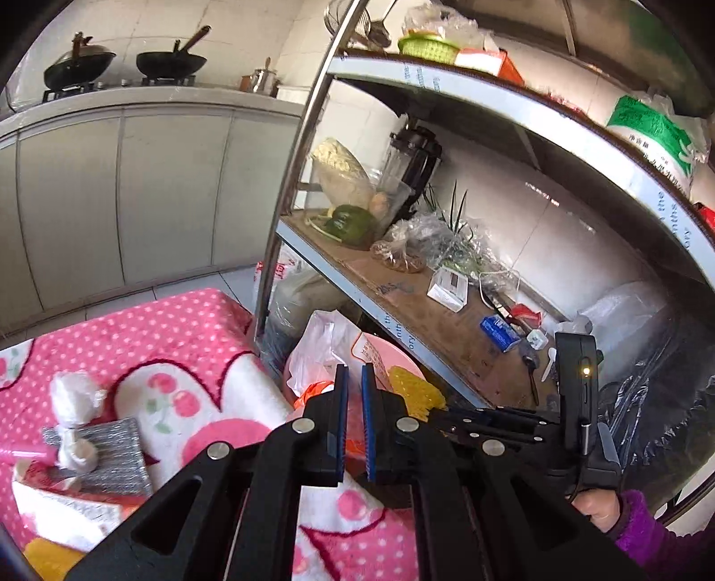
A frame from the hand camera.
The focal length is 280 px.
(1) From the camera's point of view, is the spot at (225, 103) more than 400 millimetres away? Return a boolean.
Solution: true
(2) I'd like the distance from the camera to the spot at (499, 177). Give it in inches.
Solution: 23.8 inches
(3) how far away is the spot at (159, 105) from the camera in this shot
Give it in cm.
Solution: 49.8 centimetres
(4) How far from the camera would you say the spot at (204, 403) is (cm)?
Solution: 24.4 centimetres
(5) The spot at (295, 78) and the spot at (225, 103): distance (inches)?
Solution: 21.5 inches
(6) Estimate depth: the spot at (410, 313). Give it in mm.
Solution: 441 millimetres
